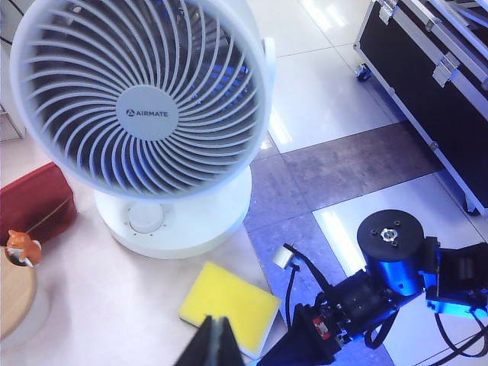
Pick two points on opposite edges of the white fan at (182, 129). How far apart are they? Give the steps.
Real span: about 18.4 cm
Opposite edges: (29, 129), (266, 129)
Span in pixels = 266 - 29 = 237 px
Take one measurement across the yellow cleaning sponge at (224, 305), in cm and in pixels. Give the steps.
Real span: about 10.2 cm
Opposite edges: (191, 287), (269, 331)
Span in pixels = sqrt((269 - 191)^2 + (331 - 287)^2) = 90 px
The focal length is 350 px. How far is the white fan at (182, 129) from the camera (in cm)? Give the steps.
Depth = focal length * real span / span in pixels = 350 * 18.4 / 237 = 27.2 cm
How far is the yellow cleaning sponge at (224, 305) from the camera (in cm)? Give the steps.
Depth = focal length * real span / span in pixels = 350 * 10.2 / 90 = 39.7 cm
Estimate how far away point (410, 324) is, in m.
1.189
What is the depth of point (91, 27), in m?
0.222
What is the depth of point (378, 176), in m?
1.507
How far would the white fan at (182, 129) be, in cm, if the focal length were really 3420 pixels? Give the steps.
Depth = focal length * real span / span in pixels = 3420 * 18.4 / 237 = 265.5 cm
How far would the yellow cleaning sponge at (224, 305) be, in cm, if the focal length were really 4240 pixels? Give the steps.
Depth = focal length * real span / span in pixels = 4240 * 10.2 / 90 = 480.5 cm
